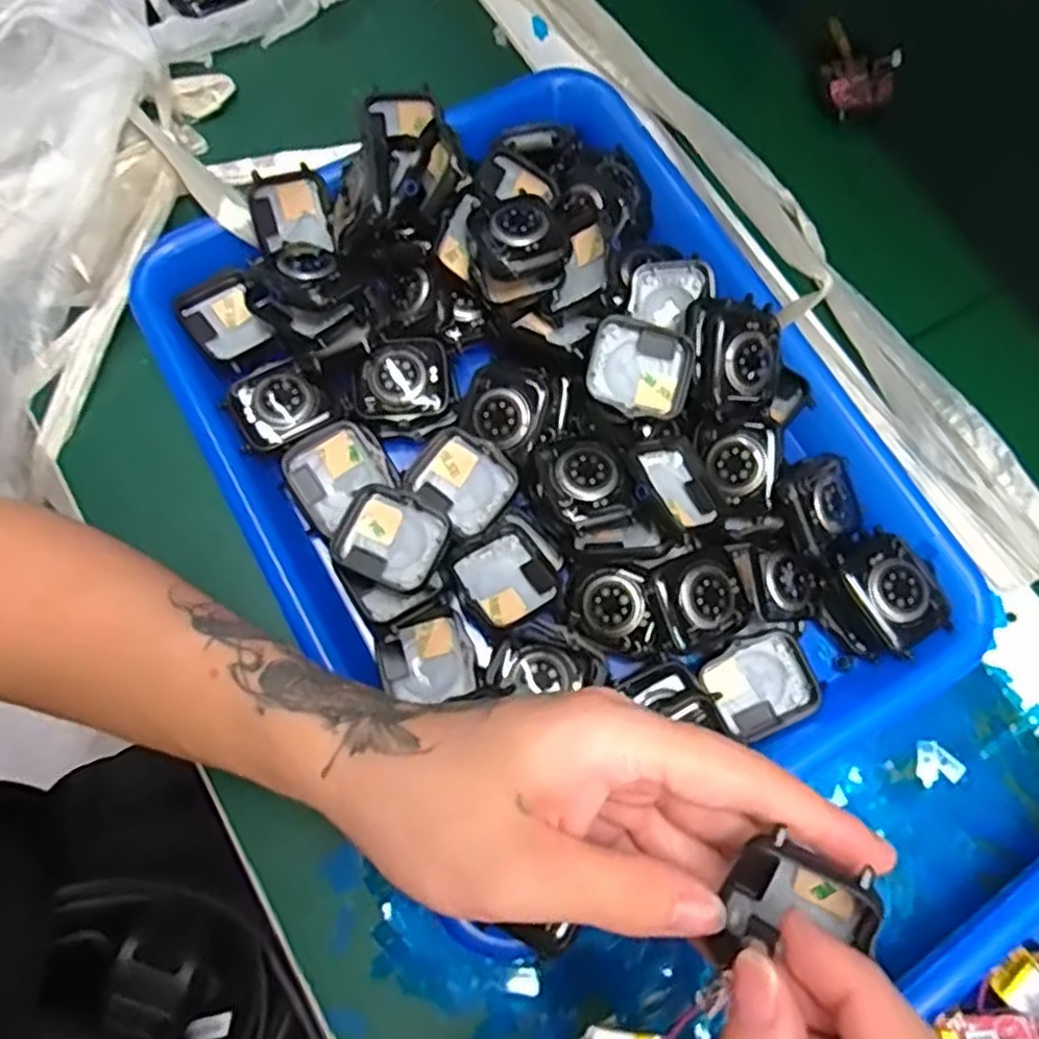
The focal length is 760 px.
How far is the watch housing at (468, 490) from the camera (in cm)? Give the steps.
Endpoints: (429, 443), (500, 514)
Real size: about 4.2 cm
Size in the image = sqrt((500 - 429)^2 + (514 - 443)^2) = 100 px
Distance = focal length * real size / size in the image = 760 * 4.2 / 100 = 31.9 cm
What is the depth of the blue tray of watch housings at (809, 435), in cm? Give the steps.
Endpoints: (448, 112), (973, 864)
Real size: about 39.1 cm
Size in the image = sqrt((973 - 448)^2 + (864 - 112)^2) = 917 px
Distance = focal length * real size / size in the image = 760 * 39.1 / 917 = 32.4 cm
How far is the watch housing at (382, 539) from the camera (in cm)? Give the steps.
Endpoints: (345, 515), (440, 562)
Real size: about 4.3 cm
Size in the image = sqrt((440 - 345)^2 + (562 - 515)^2) = 106 px
Distance = focal length * real size / size in the image = 760 * 4.3 / 106 = 30.8 cm
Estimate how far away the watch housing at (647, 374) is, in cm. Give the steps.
Endpoints: (589, 356), (690, 385)
Real size: about 4.3 cm
Size in the image = sqrt((690 - 589)^2 + (385 - 356)^2) = 105 px
Distance = focal length * real size / size in the image = 760 * 4.3 / 105 = 31.1 cm
